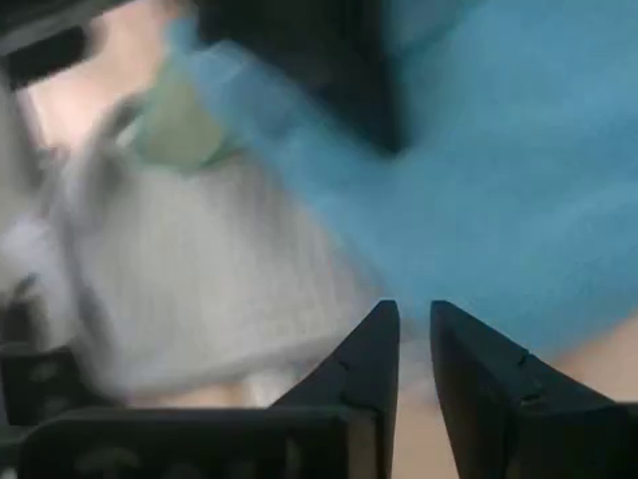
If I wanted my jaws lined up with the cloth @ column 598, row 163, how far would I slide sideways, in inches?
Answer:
right: 2.5 in
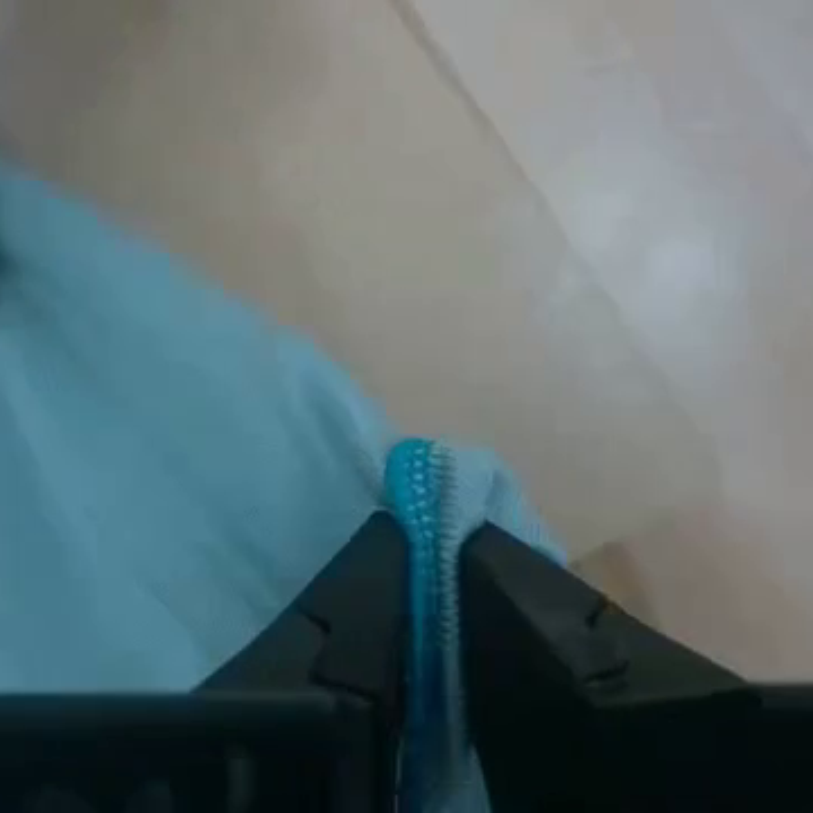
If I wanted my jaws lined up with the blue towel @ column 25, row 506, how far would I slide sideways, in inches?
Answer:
left: 3.0 in
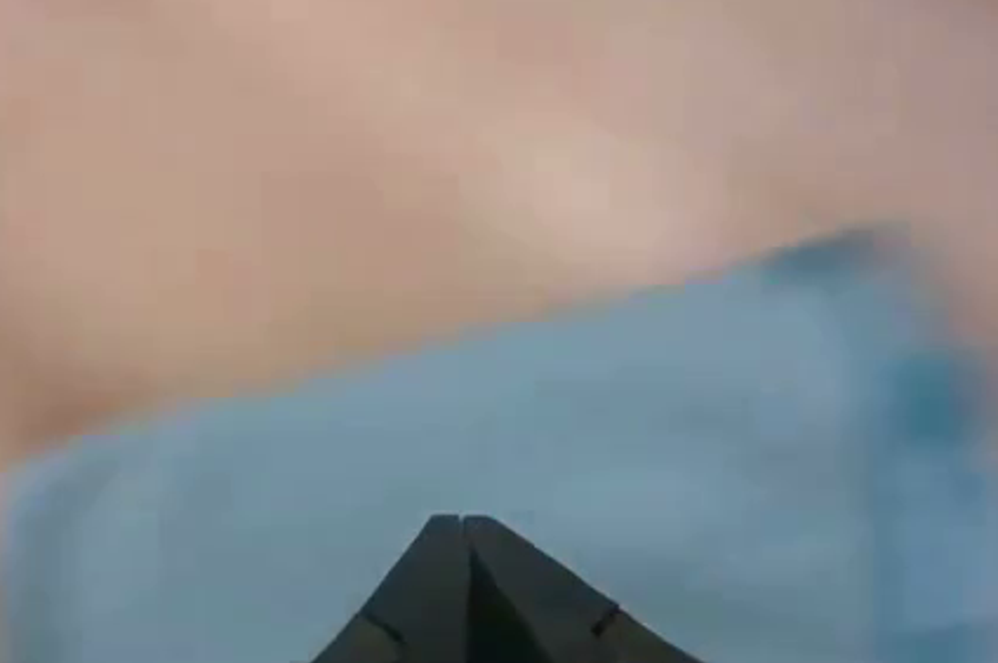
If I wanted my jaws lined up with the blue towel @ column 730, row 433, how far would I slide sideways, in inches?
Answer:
right: 2.5 in
